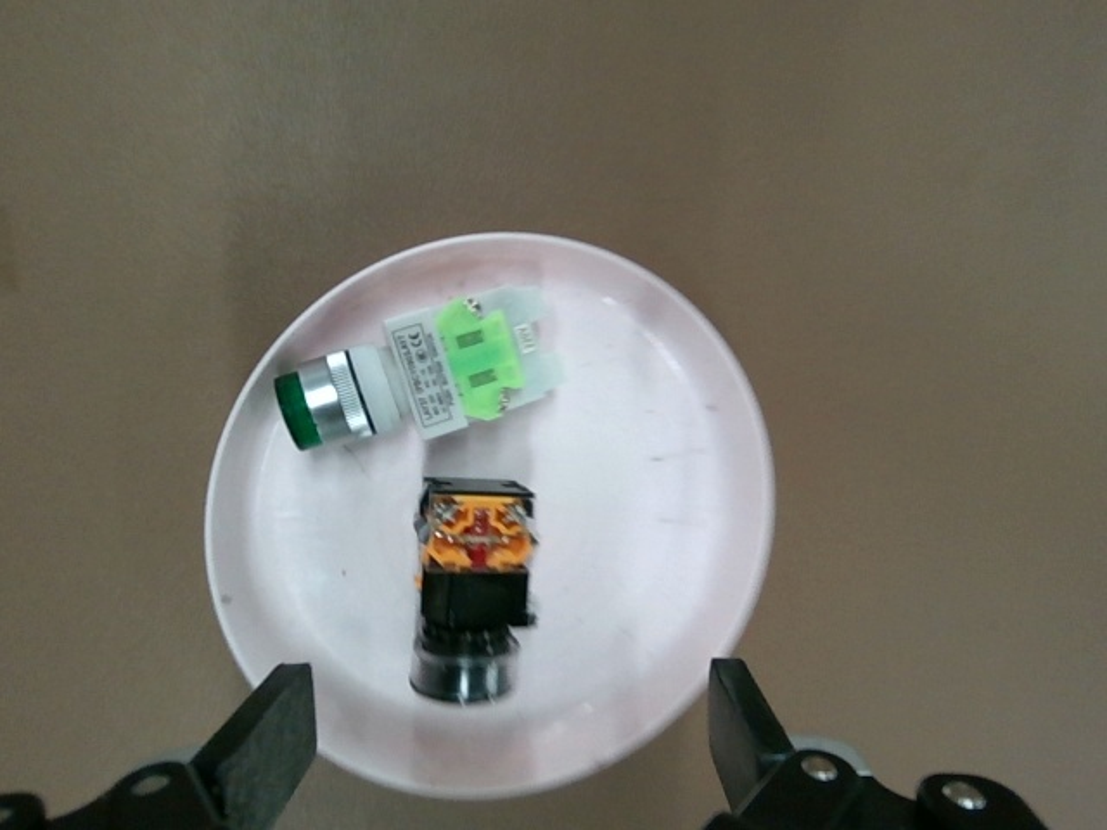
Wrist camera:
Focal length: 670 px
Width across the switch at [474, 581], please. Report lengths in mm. 32 millimeters
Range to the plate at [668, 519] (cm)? 24.8 centimeters
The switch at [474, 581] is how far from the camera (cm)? 20.2 centimeters
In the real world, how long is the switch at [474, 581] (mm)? 68 millimeters
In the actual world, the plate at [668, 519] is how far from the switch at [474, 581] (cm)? 8.1 centimeters
